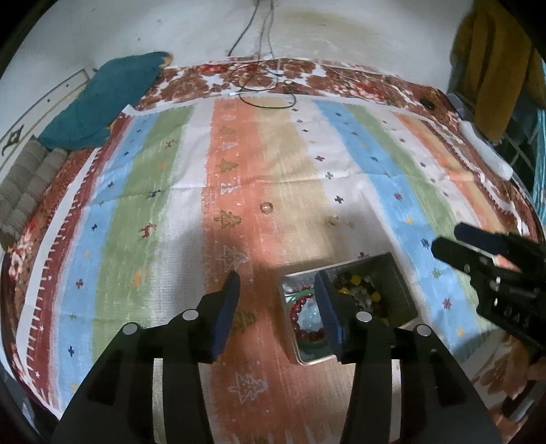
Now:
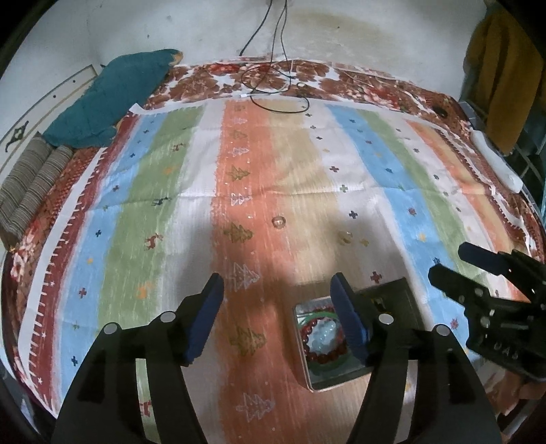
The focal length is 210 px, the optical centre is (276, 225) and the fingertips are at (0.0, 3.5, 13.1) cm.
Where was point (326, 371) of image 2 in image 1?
[317, 348]
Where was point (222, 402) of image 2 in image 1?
[215, 383]
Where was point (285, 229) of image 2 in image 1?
[273, 214]
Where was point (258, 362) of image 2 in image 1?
[249, 341]
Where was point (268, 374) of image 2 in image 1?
[259, 353]
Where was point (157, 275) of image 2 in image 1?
[150, 261]
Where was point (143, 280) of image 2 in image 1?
[137, 268]
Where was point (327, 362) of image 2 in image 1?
[317, 340]
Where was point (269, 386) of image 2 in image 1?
[261, 366]
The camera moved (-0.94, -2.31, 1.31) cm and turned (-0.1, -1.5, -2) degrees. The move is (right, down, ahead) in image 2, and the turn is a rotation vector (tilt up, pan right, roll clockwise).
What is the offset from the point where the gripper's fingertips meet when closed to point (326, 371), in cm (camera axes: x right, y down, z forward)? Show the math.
Match in image 1: (317, 348)
Lens distortion: too large to triangulate
Depth by eye: about 19.4 cm
Right of the camera: about 5.7 cm
Down from the camera: about 16.7 cm
Offset = (right, down, depth) - fingertips = (5.7, 16.7, 19.4) - (0.0, 3.5, 13.1) = (5.7, 13.2, 6.3) cm
If I closed now, would that point be between the fingertips? no
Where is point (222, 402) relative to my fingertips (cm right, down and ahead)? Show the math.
Match in image 1: (215, 383)
Lens distortion: too large to triangulate
Depth by eye: about 16.1 cm
Right of the camera: about -5.9 cm
Down from the camera: about 19.2 cm
Offset = (right, down, depth) - fingertips = (-5.9, 19.2, 16.1) - (0.0, 3.5, 13.1) = (-5.9, 15.7, 3.0) cm
If I closed now, would that point be between the fingertips? no
